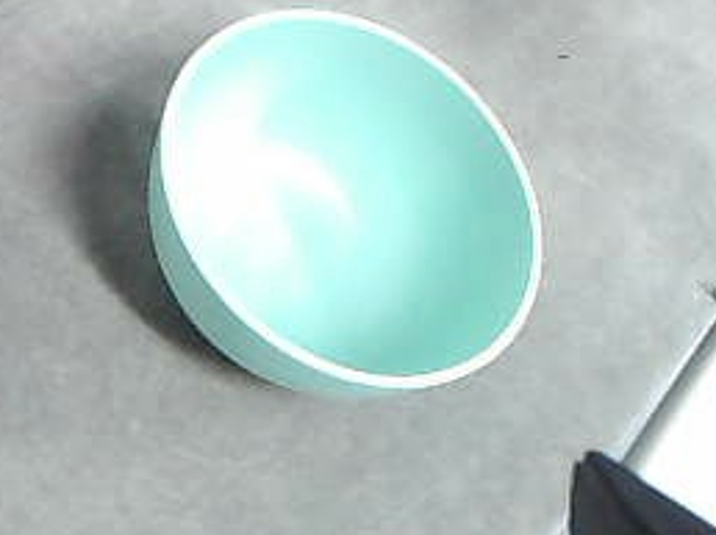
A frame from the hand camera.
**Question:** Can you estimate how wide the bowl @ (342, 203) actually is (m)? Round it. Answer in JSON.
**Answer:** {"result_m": 0.12}

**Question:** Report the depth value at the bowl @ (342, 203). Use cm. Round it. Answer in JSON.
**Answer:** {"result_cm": 42}

